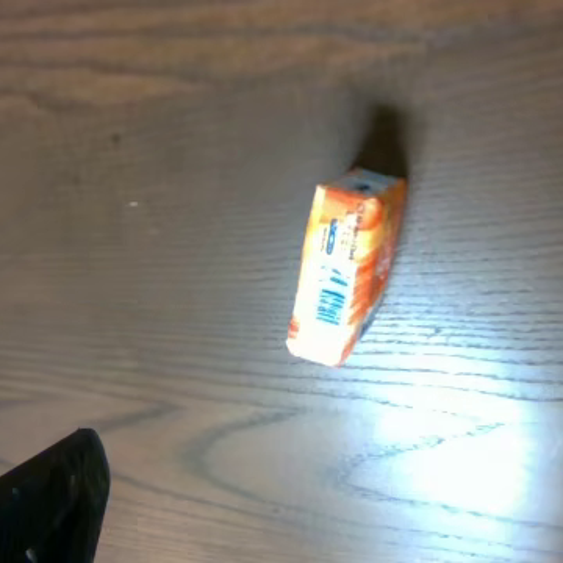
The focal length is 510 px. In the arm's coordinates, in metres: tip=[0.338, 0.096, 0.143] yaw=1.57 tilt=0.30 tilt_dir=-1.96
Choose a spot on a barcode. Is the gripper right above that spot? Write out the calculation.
Barcode: at (335, 283)
Spot straight below the gripper: (426, 254)
Offset right in the image ~ -0.029 m
Offset up in the image ~ -0.001 m
Image right, in the arm's axes = (cos(yaw), sin(yaw)) = (cos(1.57), sin(1.57)) = (0.001, 1.000)
Image up, in the arm's axes = (-sin(yaw), cos(yaw)) = (-1.000, 0.001)
Move = offset right * image right + offset up * image up = -0.029 * (0.001, 1.000) + (-0.001) * (-1.000, 0.001) = (0.001, -0.029) m
Target = tip + move = (0.338, 0.096) + (0.001, -0.029) = (0.339, 0.067) m
Length of the move = sqrt(0.001**2 + (-0.029)**2) = 0.029 m
Lined up (within 0.02 m)? 0.029 >= 0.02, so no
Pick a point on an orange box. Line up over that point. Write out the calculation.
Orange box: at (357, 211)
Spot straight below the gripper: (426, 254)
Offset right in the image ~ -0.021 m
Offset up in the image ~ 0.028 m
Image right, in the arm's axes = (cos(yaw), sin(yaw)) = (cos(1.57), sin(1.57)) = (0.001, 1.000)
Image up, in the arm's axes = (-sin(yaw), cos(yaw)) = (-1.000, 0.001)
Move = offset right * image right + offset up * image up = -0.021 * (0.001, 1.000) + 0.028 * (-1.000, 0.001) = (-0.028, -0.021) m
Target = tip + move = (0.338, 0.096) + (-0.028, -0.021) = (0.310, 0.075) m
Length of the move = sqrt((-0.028)**2 + (-0.021)**2) = 0.035 m
Lined up before moving (within 0.02 m)? 0.035 >= 0.02, so no
